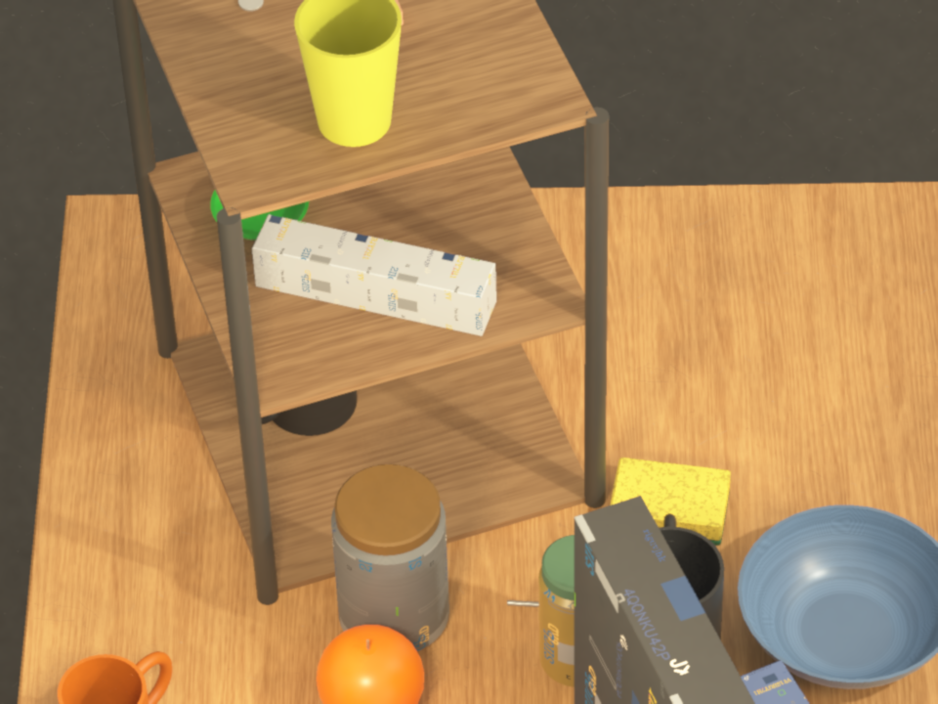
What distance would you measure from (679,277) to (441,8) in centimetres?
50.4

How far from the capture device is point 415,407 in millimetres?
3122

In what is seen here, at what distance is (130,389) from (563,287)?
0.440 m

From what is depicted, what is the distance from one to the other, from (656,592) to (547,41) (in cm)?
42.4

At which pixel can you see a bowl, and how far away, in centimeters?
(843, 595), 298.6 centimeters

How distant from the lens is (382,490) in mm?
2888

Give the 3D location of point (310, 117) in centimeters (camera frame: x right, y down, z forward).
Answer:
(-11.6, -17.1, 272.9)

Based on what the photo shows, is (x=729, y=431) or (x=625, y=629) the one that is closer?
(x=625, y=629)

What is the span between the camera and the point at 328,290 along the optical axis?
2.894m

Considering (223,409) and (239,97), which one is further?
(223,409)

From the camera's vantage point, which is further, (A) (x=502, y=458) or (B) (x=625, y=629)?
(A) (x=502, y=458)

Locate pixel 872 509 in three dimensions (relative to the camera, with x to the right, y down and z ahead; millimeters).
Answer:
(322, 126, 2980)

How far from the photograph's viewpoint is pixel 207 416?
3.121 meters

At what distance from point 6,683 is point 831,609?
1.073 metres

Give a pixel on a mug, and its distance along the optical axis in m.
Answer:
(114, 681), 2.887 m

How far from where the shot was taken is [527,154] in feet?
13.775

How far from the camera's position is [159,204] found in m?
2.987

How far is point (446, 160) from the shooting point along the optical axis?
2.703m

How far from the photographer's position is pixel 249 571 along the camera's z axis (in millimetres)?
3020
